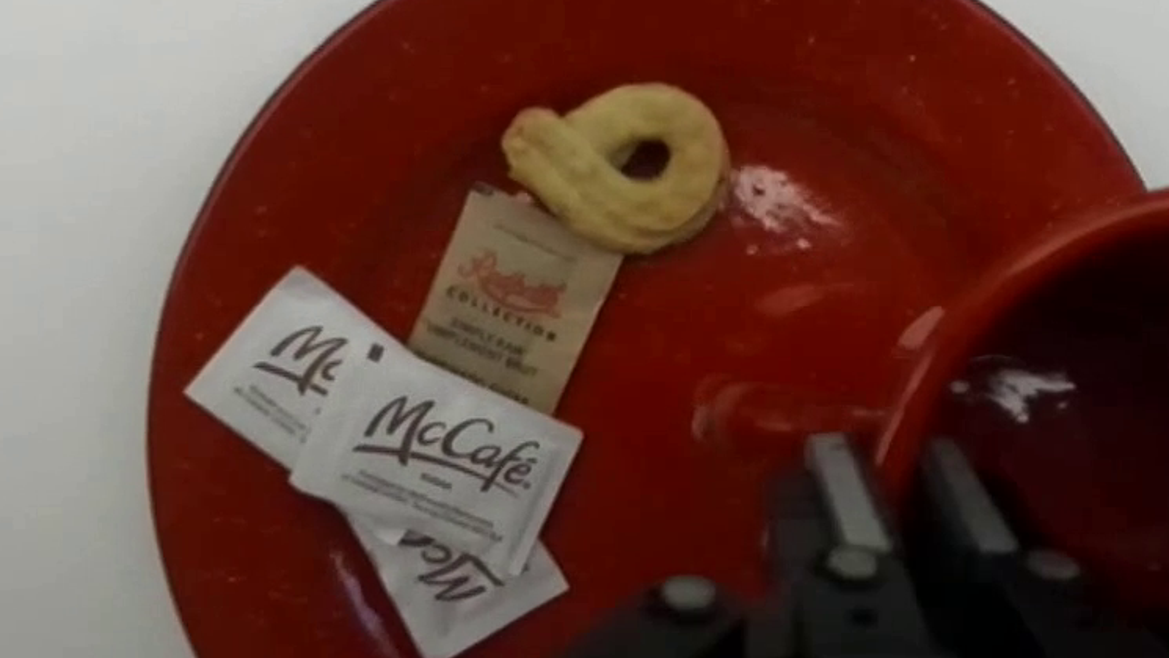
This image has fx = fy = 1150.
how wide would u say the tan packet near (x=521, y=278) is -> about 4.0 centimetres
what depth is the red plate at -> about 28.5 centimetres
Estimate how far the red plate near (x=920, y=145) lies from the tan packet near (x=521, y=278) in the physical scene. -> about 10.4 centimetres
